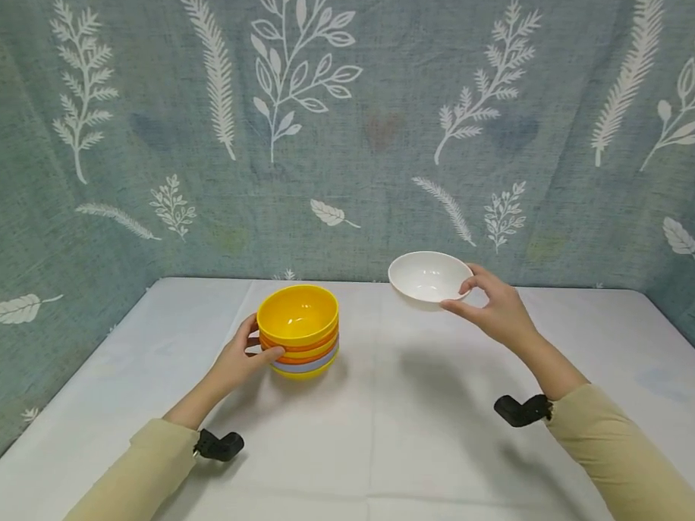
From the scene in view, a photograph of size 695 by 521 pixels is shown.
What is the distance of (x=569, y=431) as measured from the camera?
1.142 ft

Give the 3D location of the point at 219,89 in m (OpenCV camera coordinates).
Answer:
(-0.208, -0.309, 0.598)

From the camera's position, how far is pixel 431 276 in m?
0.52

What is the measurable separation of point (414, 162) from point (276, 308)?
0.37 meters

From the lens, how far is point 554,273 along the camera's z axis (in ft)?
2.38

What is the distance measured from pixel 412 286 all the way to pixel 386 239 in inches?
9.87

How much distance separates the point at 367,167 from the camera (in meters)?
0.66

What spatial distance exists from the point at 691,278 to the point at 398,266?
0.51 meters

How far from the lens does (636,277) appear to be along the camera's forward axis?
2.296ft

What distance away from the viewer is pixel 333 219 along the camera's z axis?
0.72m

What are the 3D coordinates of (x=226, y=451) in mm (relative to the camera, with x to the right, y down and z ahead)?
(-143, 251, 436)

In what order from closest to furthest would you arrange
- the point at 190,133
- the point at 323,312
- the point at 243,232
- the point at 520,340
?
the point at 520,340, the point at 323,312, the point at 190,133, the point at 243,232

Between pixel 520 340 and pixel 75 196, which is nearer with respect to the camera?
pixel 520 340

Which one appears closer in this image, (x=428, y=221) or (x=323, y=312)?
(x=323, y=312)

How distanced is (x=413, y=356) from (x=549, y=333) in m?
0.25

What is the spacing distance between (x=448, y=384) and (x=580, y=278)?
39.3 cm

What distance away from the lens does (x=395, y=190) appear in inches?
26.48

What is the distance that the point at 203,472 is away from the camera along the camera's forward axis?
1.503 ft

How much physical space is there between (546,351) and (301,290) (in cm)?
32.2

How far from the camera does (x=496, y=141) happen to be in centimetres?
61.6

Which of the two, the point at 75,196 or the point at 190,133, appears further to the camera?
the point at 190,133

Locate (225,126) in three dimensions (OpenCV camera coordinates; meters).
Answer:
(-0.211, -0.257, 0.635)

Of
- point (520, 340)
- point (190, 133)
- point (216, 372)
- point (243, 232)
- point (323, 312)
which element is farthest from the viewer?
point (243, 232)
